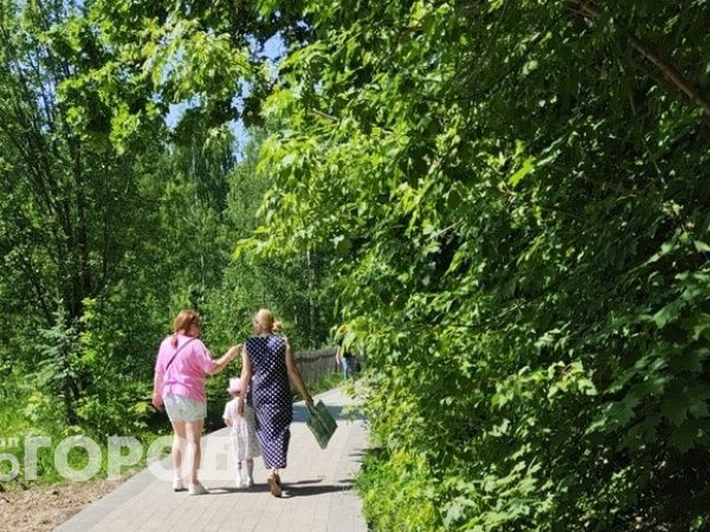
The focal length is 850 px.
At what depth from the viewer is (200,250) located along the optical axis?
25324mm

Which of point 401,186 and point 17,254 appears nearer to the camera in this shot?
point 401,186

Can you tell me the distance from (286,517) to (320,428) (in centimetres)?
131

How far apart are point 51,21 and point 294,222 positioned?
1452 centimetres

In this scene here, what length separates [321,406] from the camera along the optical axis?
881 cm

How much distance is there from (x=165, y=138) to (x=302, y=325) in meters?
36.6

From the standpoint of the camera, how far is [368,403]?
7358mm

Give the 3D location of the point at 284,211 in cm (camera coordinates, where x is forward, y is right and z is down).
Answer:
(503, -41, -33)

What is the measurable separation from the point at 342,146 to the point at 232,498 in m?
4.93

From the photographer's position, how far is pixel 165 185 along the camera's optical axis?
20.1 m

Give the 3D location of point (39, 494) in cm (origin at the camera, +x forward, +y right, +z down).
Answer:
(870, -318, 231)

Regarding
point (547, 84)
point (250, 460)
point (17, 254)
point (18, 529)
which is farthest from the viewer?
point (17, 254)

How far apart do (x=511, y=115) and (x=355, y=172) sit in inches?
37.7

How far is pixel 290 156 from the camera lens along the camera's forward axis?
417cm

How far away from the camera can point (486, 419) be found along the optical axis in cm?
414

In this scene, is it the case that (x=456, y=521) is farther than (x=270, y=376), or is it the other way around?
(x=270, y=376)

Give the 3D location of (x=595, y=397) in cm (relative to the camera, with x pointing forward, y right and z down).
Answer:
(352, 101, 55)

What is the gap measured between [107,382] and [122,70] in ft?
14.8

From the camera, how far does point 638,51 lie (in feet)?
10.3

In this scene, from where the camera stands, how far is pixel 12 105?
17.5 m

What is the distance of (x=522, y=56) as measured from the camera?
10.9 ft

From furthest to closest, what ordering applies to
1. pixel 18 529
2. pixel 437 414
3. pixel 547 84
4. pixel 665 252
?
pixel 18 529
pixel 437 414
pixel 547 84
pixel 665 252

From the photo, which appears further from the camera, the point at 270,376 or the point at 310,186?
the point at 270,376
